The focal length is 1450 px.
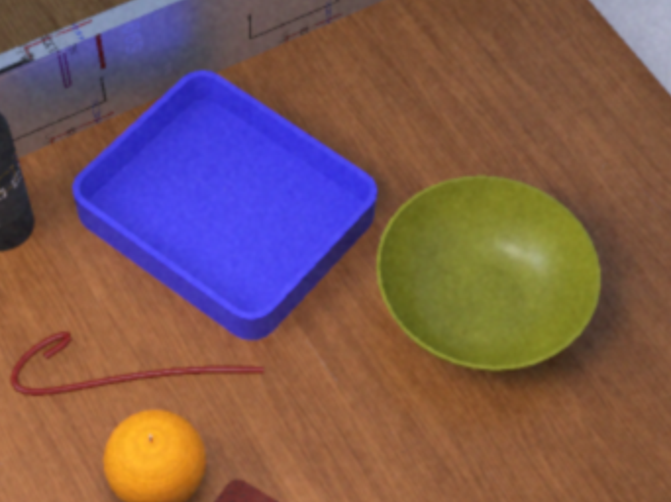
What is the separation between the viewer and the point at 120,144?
1.332 meters

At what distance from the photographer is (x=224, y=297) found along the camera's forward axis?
4.238 ft

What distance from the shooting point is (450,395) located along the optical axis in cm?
125.1

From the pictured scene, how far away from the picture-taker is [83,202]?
50.99 inches

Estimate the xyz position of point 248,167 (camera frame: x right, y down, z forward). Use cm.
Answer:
(-8.2, -7.8, 136.5)

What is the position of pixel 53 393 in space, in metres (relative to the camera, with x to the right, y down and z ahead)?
(-0.240, 0.121, 1.236)

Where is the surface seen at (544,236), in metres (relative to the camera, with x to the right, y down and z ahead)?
(0.188, -0.013, 1.304)

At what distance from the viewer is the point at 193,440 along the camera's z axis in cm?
115.4

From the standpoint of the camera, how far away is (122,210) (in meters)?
1.336

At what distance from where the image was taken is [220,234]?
132.6cm

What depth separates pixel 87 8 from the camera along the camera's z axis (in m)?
2.513

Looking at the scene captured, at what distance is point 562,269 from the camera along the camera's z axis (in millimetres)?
1292
